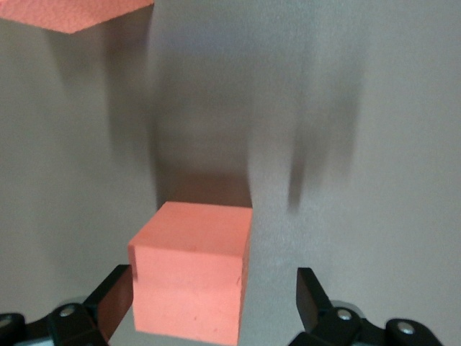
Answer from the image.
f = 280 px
As the gripper's camera sees it, which way, up or down, to aim at the orange block at pixel 191,277? Use a full sentence.
For pointing at the orange block at pixel 191,277, the required shift in the wrist image is up.
How far is the orange block at pixel 191,277 from me, looking through this camera? No need to be exact. Use a full sentence.
The z-distance from the camera to the orange block at pixel 191,277 is 0.14 metres.
The orange block at pixel 191,277 is to the right of the end effector, true? Write 1 for yes and 0 for no.
0
